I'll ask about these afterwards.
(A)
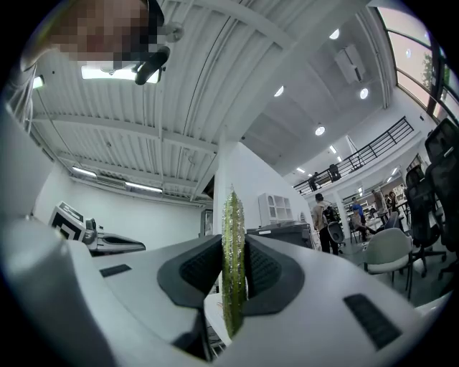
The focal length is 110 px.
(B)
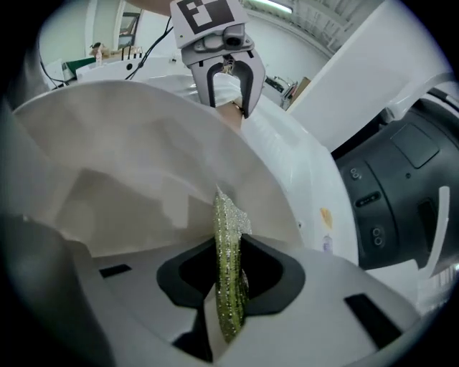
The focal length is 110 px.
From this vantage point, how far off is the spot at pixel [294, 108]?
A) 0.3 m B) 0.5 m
A) 0.3 m
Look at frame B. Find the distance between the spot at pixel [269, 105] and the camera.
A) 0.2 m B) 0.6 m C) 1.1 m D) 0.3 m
D) 0.3 m
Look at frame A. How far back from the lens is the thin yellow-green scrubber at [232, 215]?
0.1 m
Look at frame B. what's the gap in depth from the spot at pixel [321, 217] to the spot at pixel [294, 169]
0.1 m
